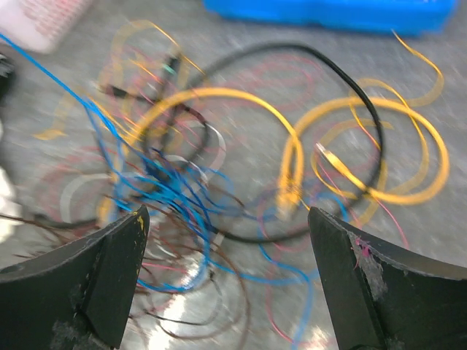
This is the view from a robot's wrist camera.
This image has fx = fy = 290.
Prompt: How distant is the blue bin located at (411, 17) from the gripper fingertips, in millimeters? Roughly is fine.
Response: Approx. 350mm

